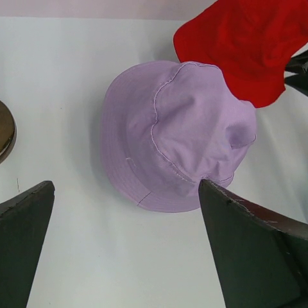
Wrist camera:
- the lilac hat @ column 177, row 134 lateral displacement: Right: 0.055 metres
- end effector to the lilac hat @ column 177, row 134 axial: 0.105 metres
